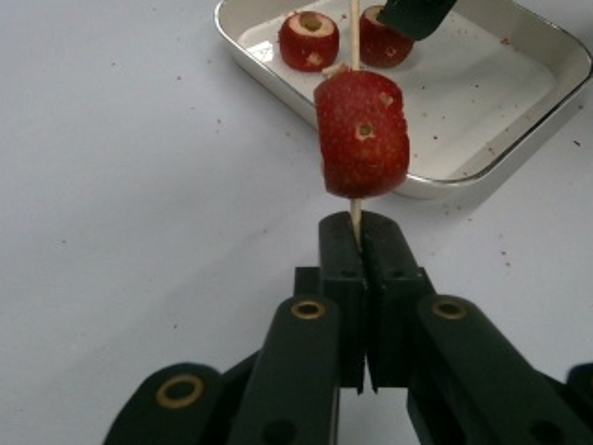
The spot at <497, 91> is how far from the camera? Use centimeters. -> 20.0 centimetres.
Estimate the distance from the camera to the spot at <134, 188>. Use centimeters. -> 15.6 centimetres.
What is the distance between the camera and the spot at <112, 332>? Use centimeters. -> 12.6 centimetres.
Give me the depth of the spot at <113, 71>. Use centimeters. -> 19.1 centimetres.
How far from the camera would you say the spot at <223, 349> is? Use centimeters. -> 12.5 centimetres.
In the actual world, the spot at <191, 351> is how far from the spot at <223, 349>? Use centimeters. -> 0.9 centimetres.
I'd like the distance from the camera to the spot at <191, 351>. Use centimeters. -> 12.4 centimetres.
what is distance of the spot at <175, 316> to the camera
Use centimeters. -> 13.0 centimetres.
